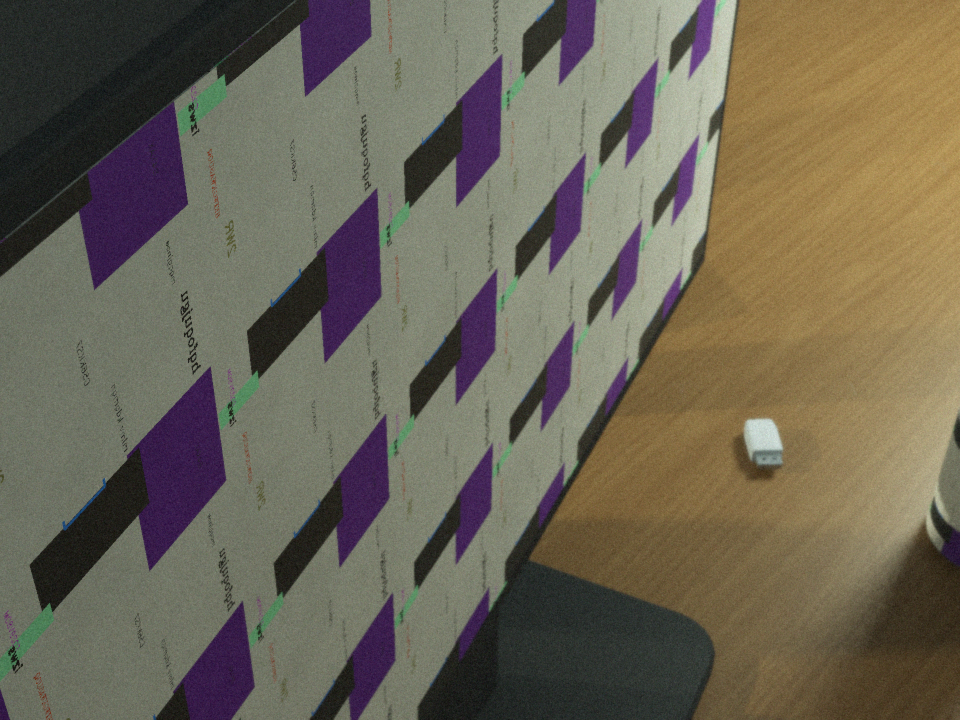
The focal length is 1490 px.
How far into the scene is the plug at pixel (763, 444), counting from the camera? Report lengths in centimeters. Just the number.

84.9

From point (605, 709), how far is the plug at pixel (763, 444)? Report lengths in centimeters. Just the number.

21.0

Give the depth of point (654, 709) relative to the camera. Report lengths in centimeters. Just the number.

70.8

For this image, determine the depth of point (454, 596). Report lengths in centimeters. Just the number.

57.6

